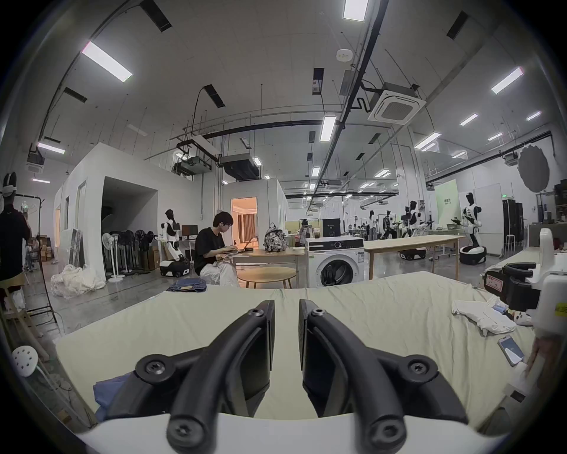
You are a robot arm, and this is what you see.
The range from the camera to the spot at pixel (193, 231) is 5.5 metres.
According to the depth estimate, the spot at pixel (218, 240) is 1.9 metres from the camera.
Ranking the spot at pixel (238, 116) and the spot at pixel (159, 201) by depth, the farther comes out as the spot at pixel (238, 116).
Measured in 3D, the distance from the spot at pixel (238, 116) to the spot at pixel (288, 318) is 6.6 metres.
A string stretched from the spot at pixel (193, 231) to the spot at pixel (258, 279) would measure 4.7 metres.
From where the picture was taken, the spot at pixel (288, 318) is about 0.7 metres away.
